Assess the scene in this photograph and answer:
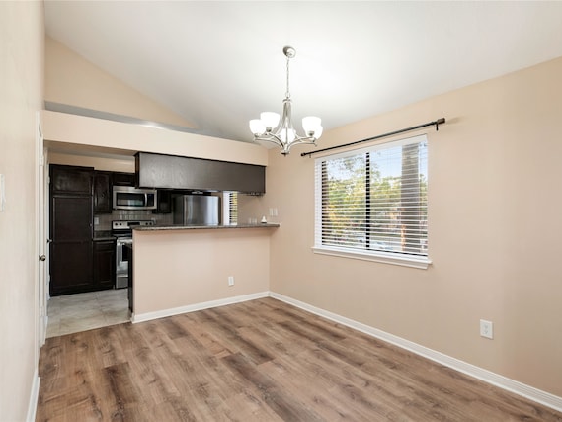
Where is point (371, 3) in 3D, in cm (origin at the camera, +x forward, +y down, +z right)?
(208, -143, 63)

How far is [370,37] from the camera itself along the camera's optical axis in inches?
91.7

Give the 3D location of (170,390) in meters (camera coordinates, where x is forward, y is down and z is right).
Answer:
(2.25, 1.33, -0.82)

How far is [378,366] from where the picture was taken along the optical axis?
2.60m

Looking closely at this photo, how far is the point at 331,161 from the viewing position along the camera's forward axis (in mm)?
3835

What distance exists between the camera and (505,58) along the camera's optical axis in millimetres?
2175

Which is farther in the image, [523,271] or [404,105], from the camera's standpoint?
[404,105]

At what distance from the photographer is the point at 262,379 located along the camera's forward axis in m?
2.41

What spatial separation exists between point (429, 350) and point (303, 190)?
231cm

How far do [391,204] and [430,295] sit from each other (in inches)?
37.4

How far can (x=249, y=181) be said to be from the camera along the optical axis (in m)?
4.64

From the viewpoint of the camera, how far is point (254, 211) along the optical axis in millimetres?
5163

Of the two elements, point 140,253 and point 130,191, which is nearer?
point 140,253

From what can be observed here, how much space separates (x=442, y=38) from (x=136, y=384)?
11.3 ft

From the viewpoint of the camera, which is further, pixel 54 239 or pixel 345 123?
pixel 54 239

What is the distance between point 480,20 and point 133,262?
13.1ft

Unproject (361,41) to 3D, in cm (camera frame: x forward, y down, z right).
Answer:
(239, -134, 64)

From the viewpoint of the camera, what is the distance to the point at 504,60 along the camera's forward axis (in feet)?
7.19

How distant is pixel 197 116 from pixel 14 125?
3.42 m

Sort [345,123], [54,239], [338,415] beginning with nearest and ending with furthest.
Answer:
[338,415], [345,123], [54,239]

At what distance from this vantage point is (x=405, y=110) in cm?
295

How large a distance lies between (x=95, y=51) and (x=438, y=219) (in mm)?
4256

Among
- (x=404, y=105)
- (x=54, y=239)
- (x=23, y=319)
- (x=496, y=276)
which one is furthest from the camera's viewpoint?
(x=54, y=239)
